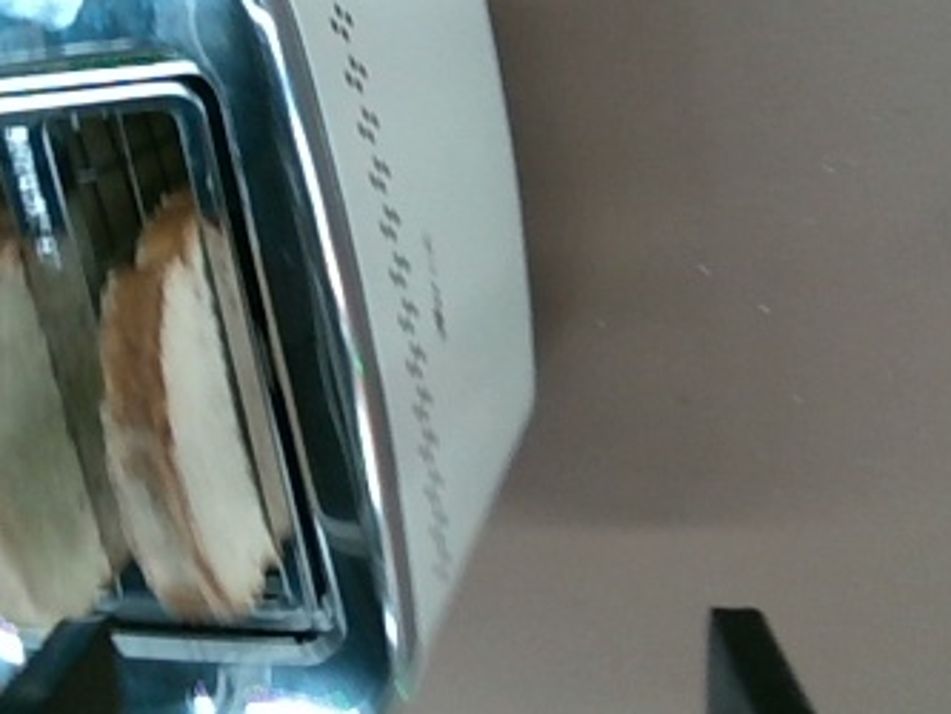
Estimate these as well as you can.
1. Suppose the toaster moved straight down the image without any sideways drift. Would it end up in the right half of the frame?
no
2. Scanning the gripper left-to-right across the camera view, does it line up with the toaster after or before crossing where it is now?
before
